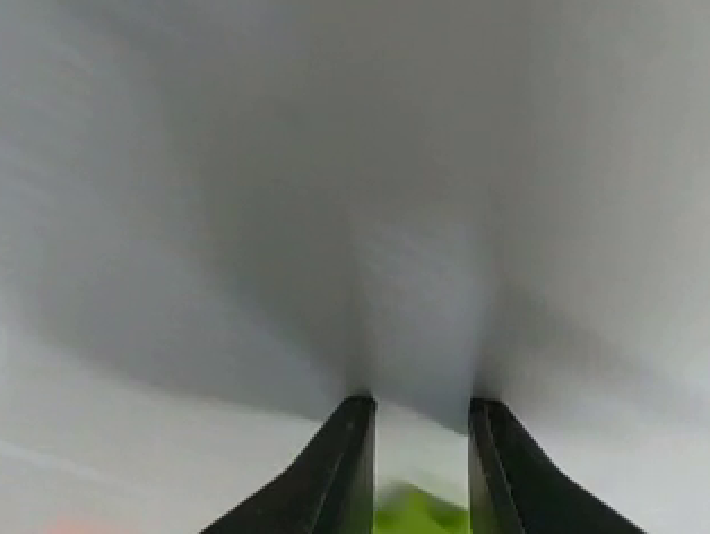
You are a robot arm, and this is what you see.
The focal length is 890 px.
(1) What is the distance between the camera and the surface at (28, 177)? Reply in plain English.
Solution: 11.5 cm, roughly.
(2) From this vantage point, how far off is the surface at (62, 259)? Reply in plain English.
Solution: 12.7 cm or so.
(3) How far is the surface at (344, 440) from where the picture was taken? Reply in plain English.
Solution: It's roughly 12.3 cm from the lens.
(4) How far does the surface at (28, 177) sit from the surface at (455, 177)? Reply in plain English.
Solution: Straight line: 5.3 cm.
(5) How far away from the viewer does the surface at (35, 93) sit? Reply in plain English.
Solution: About 10.5 cm.
(6) How far is the surface at (12, 164) from me, looking through this camera? Reply in plain English.
Solution: That's 11.4 cm.
